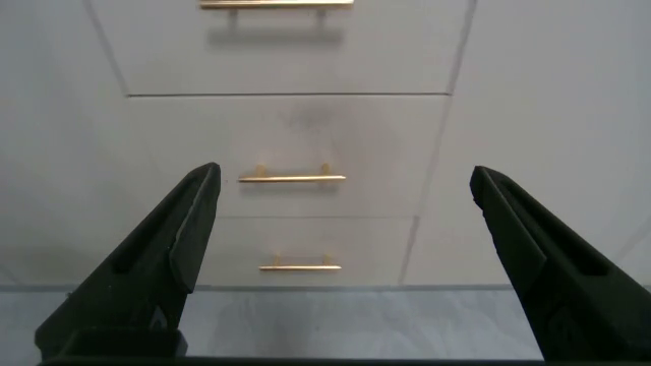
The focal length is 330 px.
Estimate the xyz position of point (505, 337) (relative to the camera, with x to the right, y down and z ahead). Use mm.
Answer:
(398, 337, 727)

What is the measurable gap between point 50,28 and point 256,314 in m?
0.657

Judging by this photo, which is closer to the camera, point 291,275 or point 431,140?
point 431,140

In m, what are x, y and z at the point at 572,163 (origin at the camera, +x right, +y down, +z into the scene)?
(0.387, -0.032, 0.515)

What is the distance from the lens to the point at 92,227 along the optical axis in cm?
59.4

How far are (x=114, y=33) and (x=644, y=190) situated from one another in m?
0.823

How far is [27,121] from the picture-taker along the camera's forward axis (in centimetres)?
43.7

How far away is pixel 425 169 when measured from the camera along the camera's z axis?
510mm

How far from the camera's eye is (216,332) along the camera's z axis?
761 millimetres

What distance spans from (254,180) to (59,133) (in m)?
0.269

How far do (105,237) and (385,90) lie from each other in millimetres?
562

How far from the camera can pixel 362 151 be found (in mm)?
482

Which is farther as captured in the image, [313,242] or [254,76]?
[313,242]

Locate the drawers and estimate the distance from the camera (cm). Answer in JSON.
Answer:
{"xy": [285, 132], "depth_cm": 45.3}

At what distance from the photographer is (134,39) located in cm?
36.3

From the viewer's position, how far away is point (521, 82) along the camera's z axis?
41.7 cm

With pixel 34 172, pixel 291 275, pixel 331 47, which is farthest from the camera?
pixel 291 275

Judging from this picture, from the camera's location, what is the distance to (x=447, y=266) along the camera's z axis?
2.348ft
